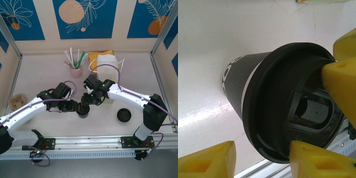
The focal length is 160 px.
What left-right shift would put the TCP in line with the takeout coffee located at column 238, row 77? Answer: 0.8 inches left.
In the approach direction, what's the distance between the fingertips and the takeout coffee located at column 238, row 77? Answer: ~2.0 inches.
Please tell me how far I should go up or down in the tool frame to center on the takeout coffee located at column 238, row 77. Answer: 1.1 inches up.
